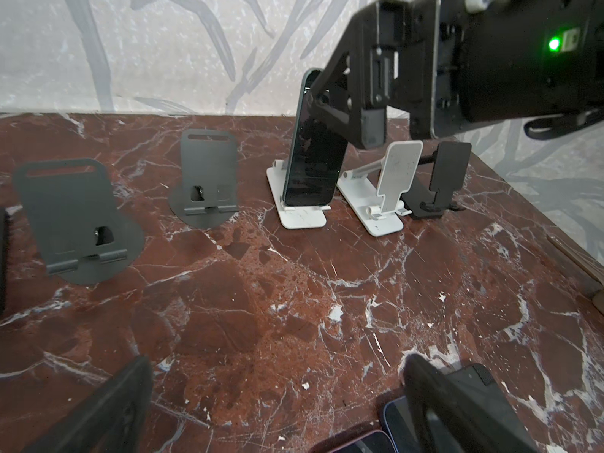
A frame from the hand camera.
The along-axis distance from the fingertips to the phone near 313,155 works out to 23.6 centimetres.
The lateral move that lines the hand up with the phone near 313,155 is 4.1 centimetres to the right.
